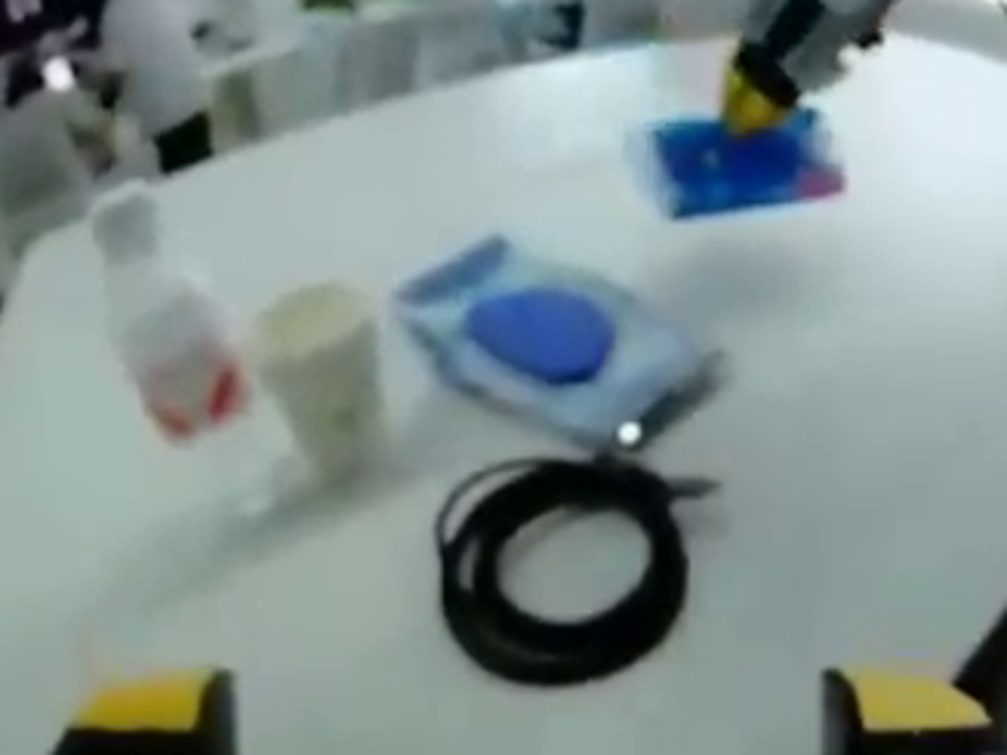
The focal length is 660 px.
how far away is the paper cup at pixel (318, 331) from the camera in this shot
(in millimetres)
301 millimetres

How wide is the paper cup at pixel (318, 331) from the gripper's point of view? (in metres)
0.056 metres

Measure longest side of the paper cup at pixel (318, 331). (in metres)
0.101 metres

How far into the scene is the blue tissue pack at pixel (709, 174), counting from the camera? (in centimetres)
39.2 centimetres

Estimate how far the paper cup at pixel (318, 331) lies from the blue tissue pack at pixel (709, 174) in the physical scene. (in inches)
10.3 inches

